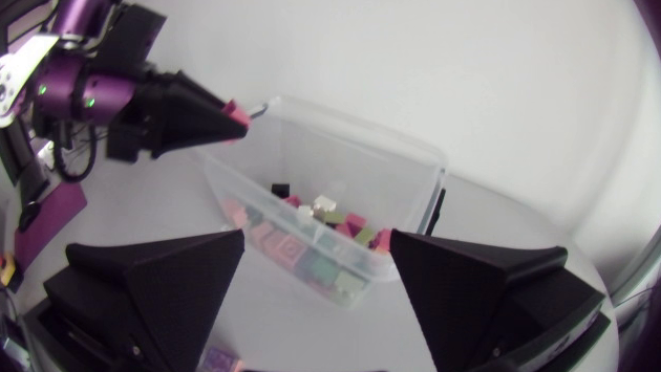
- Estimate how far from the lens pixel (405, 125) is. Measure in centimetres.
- 53.6 centimetres
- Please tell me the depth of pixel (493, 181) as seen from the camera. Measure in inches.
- 19.8 inches
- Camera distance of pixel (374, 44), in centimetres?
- 45.3 centimetres
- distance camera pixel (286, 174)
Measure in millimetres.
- 429 millimetres
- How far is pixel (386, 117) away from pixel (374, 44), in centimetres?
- 17.9 centimetres
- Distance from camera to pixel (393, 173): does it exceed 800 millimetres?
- No
